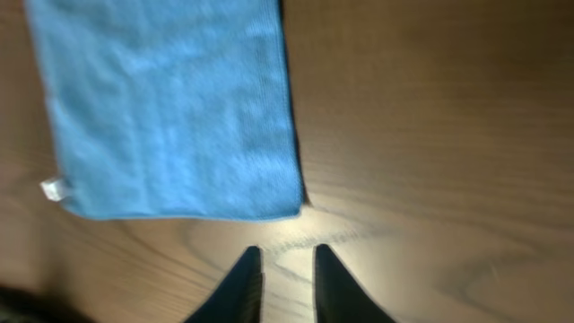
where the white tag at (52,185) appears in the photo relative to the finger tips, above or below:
above
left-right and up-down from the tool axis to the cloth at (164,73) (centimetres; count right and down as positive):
-11.0, -3.4
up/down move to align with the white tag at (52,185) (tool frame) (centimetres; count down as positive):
10.3
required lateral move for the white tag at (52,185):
left
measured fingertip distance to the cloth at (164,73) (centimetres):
23.0
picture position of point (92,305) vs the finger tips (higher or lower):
lower
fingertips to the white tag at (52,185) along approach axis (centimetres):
23.4
